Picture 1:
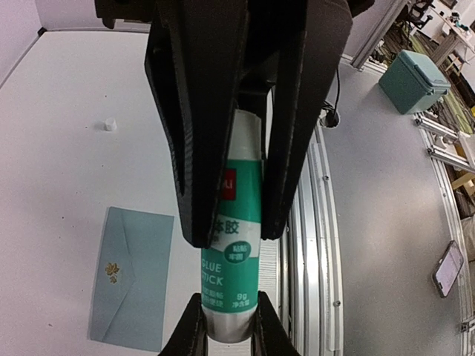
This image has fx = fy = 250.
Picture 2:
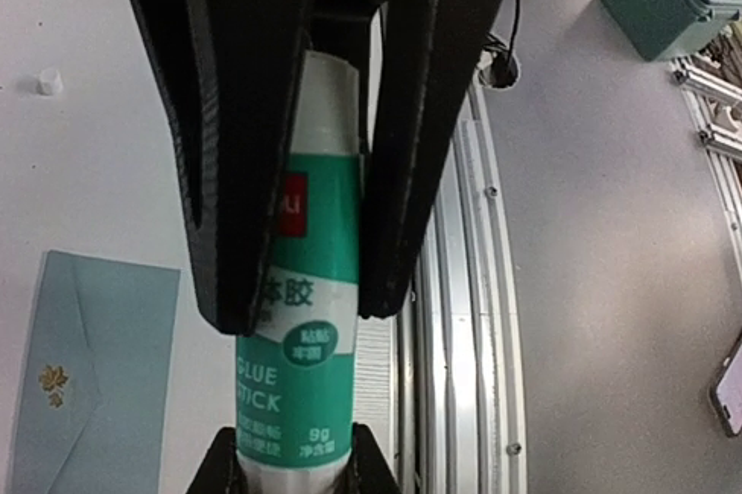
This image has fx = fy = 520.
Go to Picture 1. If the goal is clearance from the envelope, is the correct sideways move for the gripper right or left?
Right.
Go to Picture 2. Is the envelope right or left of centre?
Left.
